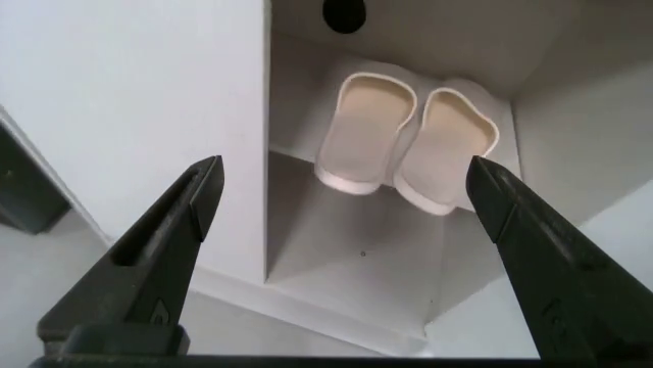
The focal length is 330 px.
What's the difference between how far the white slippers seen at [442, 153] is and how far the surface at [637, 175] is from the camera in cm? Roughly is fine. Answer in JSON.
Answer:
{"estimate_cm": 13}
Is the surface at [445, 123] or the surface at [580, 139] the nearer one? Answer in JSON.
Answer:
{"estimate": "surface at [580, 139]"}
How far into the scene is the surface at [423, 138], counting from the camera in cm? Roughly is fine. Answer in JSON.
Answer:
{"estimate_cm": 35}
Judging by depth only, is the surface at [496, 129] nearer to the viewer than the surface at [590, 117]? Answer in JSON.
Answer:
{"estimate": false}
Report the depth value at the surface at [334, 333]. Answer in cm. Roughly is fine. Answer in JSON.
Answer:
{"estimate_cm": 45}
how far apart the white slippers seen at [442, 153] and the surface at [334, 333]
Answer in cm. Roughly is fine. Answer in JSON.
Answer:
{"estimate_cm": 28}
